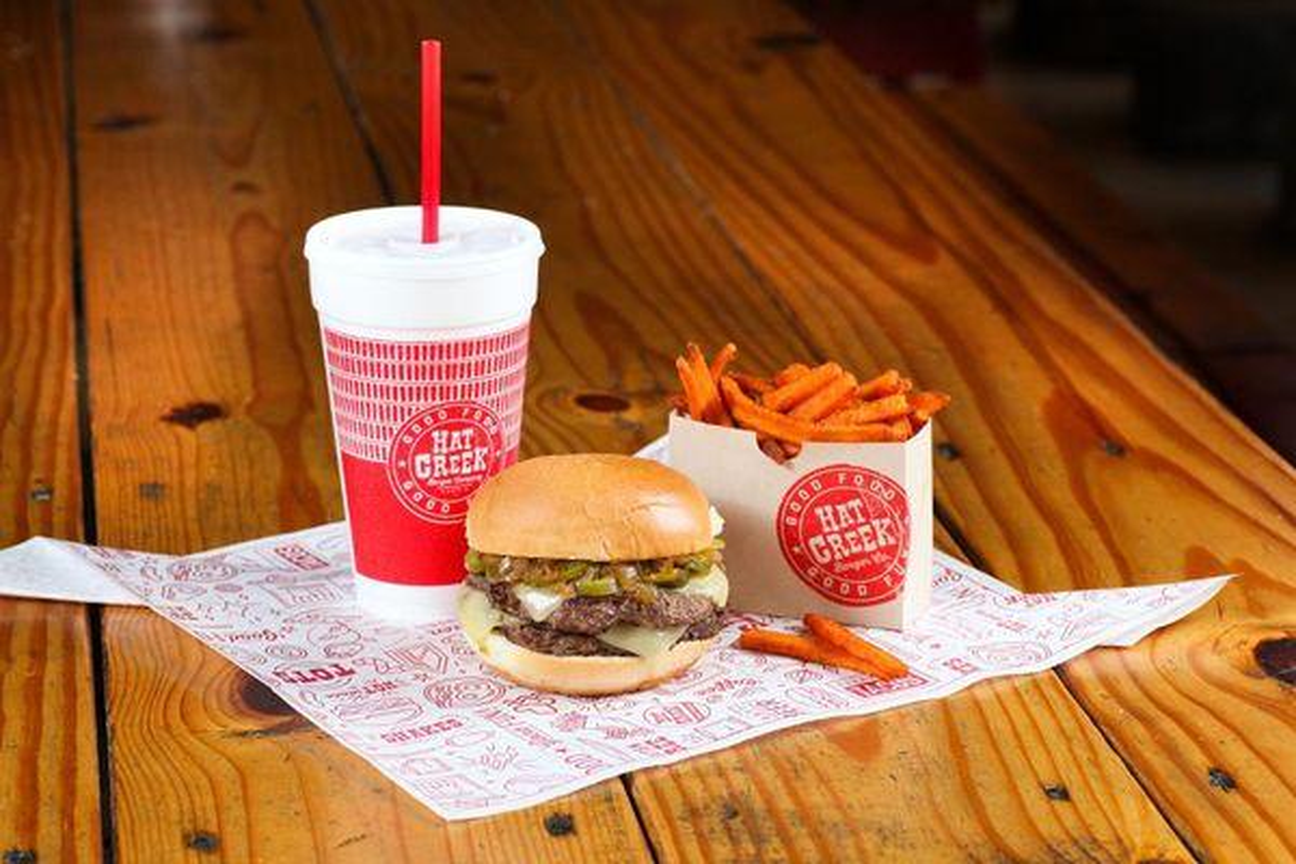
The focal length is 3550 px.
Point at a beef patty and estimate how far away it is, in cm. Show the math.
Pixel: (599, 618)
Edge pixels: (469, 584), (720, 618)
Apparent size = √((720 − 469)² + (618 − 584)²) = 253 px
Real size ≈ 10.6 cm
Depth = focal length × real size ÷ apparent size = 3550 × 10.6 ÷ 253 = 148.7 cm
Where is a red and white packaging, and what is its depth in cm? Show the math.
Pixel: (420, 385)
Edge pixels: (407, 618), (441, 208)
Apparent size = √((441 − 407)² + (618 − 208)²) = 411 px
Real size ≈ 18.1 cm
Depth = focal length × real size ÷ apparent size = 3550 × 18.1 ÷ 411 = 156.3 cm
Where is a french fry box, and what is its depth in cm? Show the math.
Pixel: (817, 523)
Edge pixels: (670, 461), (929, 571)
Apparent size = √((929 − 670)² + (571 − 461)²) = 281 px
Real size ≈ 12.5 cm
Depth = focal length × real size ÷ apparent size = 3550 × 12.5 ÷ 281 = 157.9 cm
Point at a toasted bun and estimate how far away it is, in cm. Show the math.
Pixel: (586, 668)
Edge pixels: (487, 664), (696, 662)
Apparent size = √((696 − 487)² + (664 − 662)²) = 209 px
Real size ≈ 8.8 cm
Depth = focal length × real size ÷ apparent size = 3550 × 8.8 ÷ 209 = 149.5 cm
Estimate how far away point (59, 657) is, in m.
1.535
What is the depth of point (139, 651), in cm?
154.2
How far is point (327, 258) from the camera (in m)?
1.538
